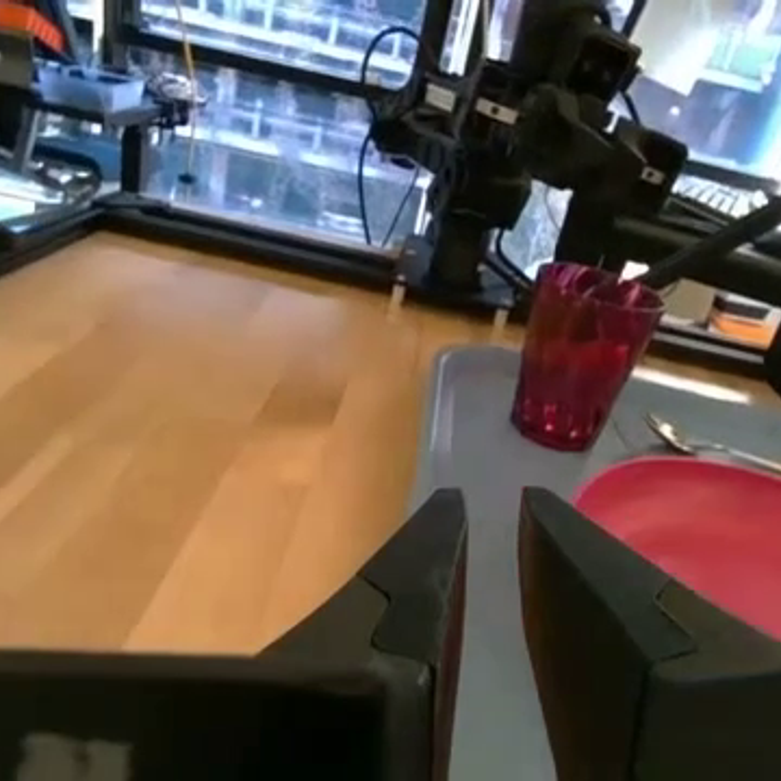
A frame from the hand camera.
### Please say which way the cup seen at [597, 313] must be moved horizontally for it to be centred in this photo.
left

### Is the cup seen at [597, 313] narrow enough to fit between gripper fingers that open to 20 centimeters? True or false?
True.

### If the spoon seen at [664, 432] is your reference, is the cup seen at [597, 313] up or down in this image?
up

